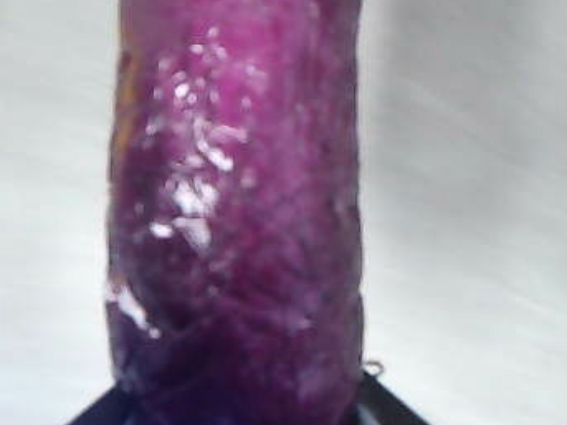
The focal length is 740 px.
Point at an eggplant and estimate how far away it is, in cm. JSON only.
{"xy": [240, 212], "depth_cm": 9.5}
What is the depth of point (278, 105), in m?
0.093
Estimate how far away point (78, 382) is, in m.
0.241
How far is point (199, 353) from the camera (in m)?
0.099
